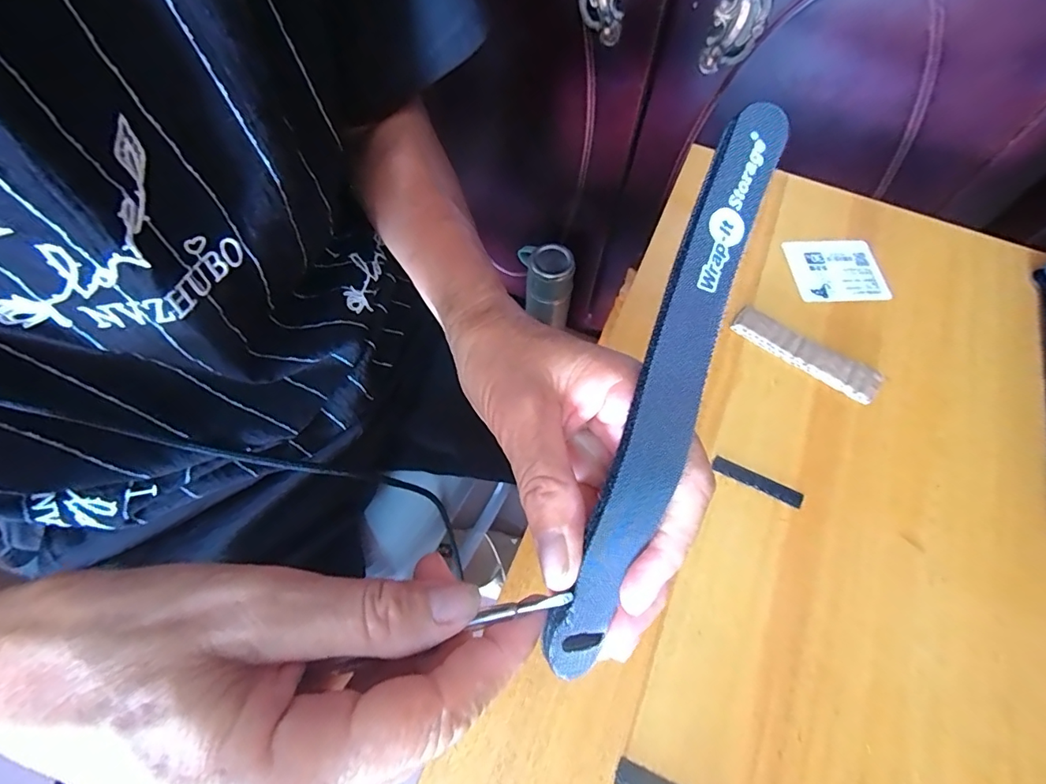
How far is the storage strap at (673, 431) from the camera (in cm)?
15.8
